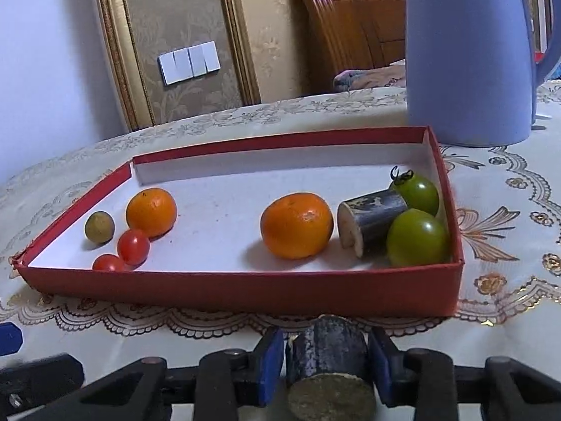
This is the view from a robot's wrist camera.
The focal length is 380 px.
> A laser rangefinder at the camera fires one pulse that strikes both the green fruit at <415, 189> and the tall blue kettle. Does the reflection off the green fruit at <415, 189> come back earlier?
yes
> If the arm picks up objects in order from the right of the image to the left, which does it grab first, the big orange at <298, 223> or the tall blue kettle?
the tall blue kettle
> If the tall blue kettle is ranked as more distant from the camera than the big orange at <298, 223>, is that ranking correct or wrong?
correct
